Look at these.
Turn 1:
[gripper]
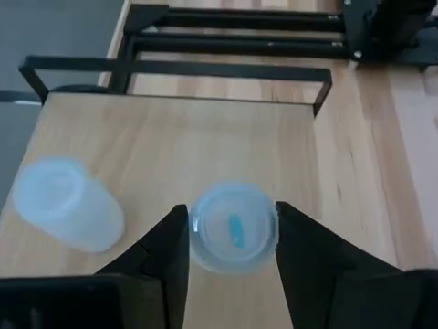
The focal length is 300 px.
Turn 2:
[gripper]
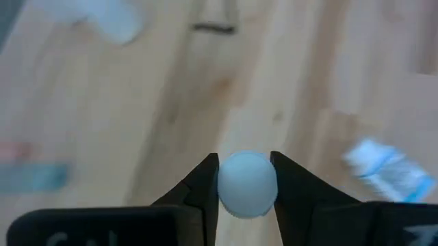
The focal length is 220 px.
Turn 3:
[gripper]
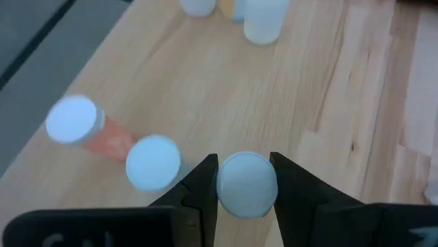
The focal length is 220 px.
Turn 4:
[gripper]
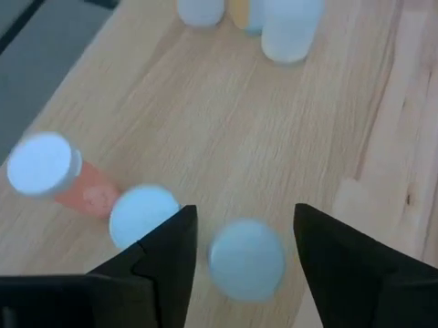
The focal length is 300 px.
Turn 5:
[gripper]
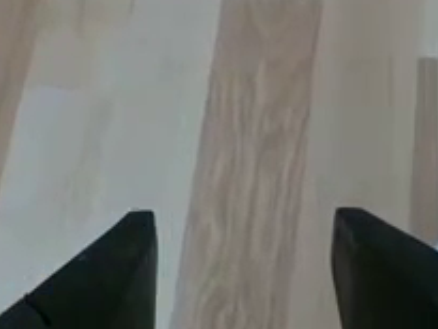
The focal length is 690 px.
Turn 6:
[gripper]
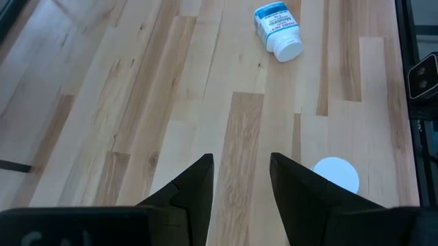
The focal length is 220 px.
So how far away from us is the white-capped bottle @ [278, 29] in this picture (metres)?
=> approximately 0.313 m
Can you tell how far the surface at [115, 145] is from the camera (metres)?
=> approximately 0.329 m
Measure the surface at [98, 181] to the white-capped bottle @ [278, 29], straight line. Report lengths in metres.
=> approximately 0.335 m
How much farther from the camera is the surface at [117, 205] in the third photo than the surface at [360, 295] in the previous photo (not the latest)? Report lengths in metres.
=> 0.061 m
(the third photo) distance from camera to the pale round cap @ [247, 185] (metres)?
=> approximately 0.088 m
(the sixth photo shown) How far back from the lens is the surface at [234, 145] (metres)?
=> approximately 0.303 m
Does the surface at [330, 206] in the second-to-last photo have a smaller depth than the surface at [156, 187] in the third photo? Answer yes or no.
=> no
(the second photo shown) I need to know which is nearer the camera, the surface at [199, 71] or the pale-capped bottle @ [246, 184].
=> the pale-capped bottle @ [246, 184]
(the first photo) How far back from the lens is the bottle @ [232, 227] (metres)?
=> approximately 0.098 m
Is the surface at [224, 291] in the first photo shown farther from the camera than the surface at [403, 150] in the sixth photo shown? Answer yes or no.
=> no
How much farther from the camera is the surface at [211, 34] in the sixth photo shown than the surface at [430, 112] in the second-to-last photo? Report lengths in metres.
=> 0.079 m
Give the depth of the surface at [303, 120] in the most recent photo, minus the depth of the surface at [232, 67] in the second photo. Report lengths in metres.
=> -0.047 m
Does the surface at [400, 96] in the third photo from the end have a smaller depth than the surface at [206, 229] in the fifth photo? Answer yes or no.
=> no
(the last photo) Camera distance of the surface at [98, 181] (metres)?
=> approximately 0.312 m
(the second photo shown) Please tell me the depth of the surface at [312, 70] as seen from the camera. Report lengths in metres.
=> approximately 0.327 m
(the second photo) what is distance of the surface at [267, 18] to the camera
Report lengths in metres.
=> approximately 0.356 m
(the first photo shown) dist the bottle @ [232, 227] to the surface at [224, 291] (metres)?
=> approximately 0.078 m
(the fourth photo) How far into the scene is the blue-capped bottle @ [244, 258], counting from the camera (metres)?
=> approximately 0.097 m
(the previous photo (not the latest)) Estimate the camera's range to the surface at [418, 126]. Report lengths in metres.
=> approximately 0.297 m
